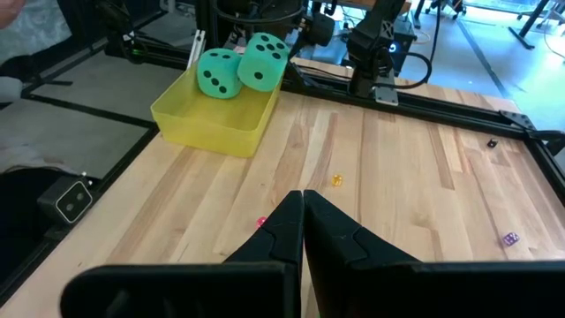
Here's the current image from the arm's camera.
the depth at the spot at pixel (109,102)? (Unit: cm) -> Roughly 206.7cm from the viewpoint.
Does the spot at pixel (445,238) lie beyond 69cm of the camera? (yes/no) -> no
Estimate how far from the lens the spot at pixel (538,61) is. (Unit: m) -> 3.138m or so.
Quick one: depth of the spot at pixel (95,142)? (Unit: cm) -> Around 175.3cm.
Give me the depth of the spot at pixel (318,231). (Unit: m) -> Approximately 0.081m.
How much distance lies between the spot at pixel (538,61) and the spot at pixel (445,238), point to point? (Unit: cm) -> Just about 394.8cm.
